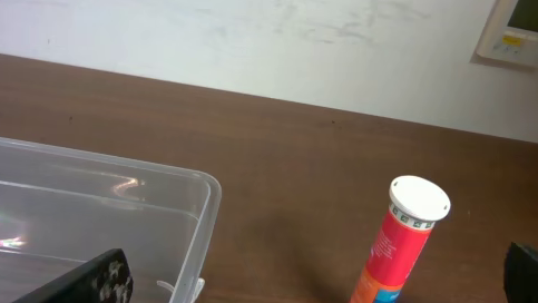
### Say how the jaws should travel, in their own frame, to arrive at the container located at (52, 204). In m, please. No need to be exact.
Move 0.18m to the left, 0.08m down and 0.14m forward.

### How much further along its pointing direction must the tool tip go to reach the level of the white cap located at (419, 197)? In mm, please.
94mm along the approach axis.

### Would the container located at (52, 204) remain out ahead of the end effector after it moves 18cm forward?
No

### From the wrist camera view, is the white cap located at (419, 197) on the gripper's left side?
No

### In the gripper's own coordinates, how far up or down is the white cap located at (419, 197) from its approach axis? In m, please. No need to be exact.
Shift 0.04m down.

